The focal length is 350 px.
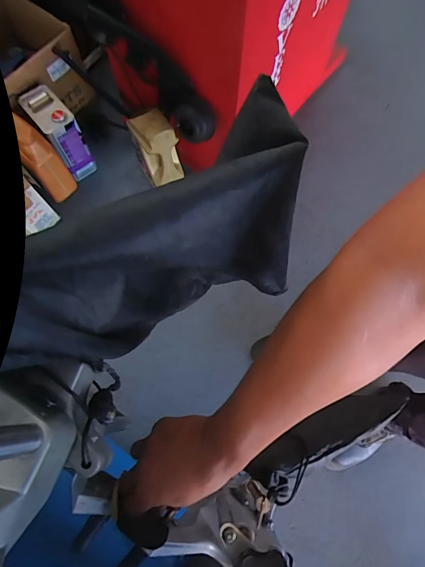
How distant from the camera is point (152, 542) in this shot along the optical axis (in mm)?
374

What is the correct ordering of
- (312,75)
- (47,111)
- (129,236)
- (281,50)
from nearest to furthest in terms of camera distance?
(129,236)
(281,50)
(47,111)
(312,75)

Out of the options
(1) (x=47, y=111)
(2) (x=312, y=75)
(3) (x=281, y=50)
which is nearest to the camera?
(3) (x=281, y=50)

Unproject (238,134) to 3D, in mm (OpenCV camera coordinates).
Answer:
(21, -121, 287)

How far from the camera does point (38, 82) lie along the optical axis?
1156 millimetres

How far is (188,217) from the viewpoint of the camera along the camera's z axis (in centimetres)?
24.4

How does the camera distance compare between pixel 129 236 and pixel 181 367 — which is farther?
pixel 181 367

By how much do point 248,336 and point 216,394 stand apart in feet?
0.66

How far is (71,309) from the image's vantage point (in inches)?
11.09

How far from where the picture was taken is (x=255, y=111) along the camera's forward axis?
273 millimetres

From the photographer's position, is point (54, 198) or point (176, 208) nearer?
point (176, 208)

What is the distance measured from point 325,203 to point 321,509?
976 mm

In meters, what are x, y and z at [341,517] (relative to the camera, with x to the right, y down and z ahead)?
(0.350, 0.633, 0.954)

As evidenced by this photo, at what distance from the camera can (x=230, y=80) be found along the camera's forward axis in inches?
42.42

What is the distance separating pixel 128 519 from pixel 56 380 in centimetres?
19.9

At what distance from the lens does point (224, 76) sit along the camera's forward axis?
41.65 inches

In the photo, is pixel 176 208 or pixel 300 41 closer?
pixel 176 208

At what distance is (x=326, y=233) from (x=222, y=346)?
21.89 inches

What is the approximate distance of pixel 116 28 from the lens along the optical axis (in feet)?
3.00

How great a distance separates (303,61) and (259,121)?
107.6cm

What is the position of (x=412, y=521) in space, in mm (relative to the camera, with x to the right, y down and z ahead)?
(549, 652, 967)

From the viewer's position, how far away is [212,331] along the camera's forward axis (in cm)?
109.9

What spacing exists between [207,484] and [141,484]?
0.235ft
